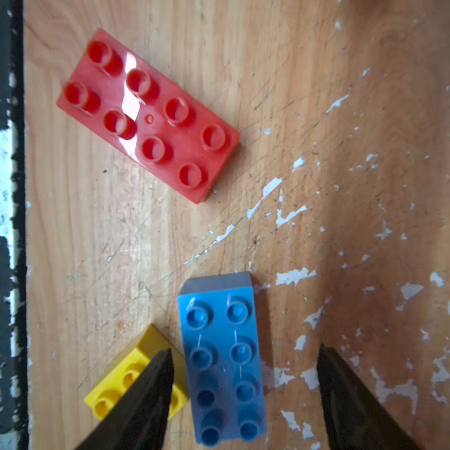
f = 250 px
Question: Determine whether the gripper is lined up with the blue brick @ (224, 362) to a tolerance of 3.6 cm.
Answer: yes

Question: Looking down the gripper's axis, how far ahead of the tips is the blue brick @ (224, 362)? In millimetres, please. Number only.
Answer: 8

